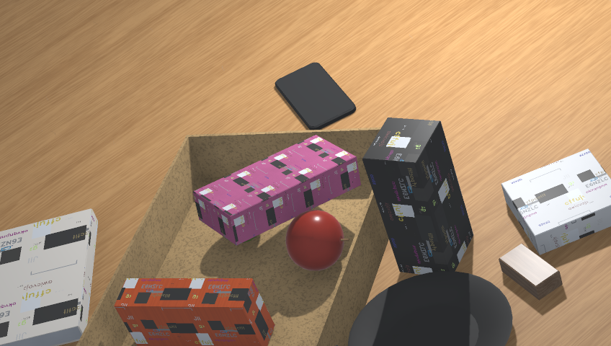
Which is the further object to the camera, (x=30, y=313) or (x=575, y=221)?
(x=30, y=313)

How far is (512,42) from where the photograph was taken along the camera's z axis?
2130 millimetres

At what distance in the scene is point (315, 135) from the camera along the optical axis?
1.943 metres

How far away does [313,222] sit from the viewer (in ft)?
6.008

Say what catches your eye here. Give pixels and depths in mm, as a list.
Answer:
- block [530,271]: 1738 mm
- box [418,195]: 1726 mm

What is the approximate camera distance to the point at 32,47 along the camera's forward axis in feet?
8.195

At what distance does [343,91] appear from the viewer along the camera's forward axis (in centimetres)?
214.3

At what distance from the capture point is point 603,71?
2022 millimetres

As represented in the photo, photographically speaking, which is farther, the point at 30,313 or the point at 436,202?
the point at 30,313

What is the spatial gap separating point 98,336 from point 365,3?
74.9cm

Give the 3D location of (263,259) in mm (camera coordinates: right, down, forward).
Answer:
(-53, 108, 1918)

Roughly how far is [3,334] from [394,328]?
1.657 ft

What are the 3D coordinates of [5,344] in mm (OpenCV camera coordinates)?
(-372, 212, 1904)

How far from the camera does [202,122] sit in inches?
86.33

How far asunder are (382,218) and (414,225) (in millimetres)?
40

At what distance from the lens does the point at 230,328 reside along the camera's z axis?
5.798ft

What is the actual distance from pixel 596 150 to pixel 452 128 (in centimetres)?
20.5

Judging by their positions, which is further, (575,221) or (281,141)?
(281,141)
